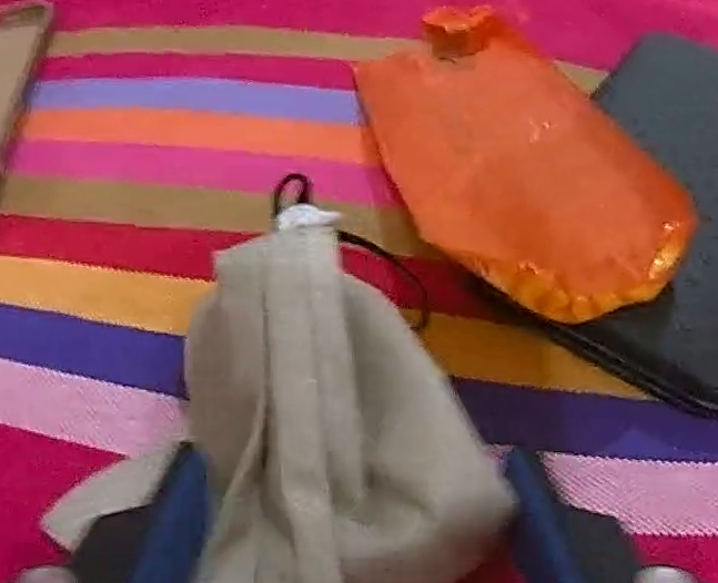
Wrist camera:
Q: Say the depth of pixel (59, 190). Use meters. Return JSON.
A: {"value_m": 0.196}
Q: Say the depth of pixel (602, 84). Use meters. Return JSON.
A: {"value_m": 0.207}
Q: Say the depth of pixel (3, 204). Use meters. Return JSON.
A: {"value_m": 0.192}
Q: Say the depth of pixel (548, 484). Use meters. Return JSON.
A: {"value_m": 0.104}
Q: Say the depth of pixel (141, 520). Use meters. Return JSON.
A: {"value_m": 0.090}
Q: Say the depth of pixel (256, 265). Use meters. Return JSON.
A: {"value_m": 0.126}
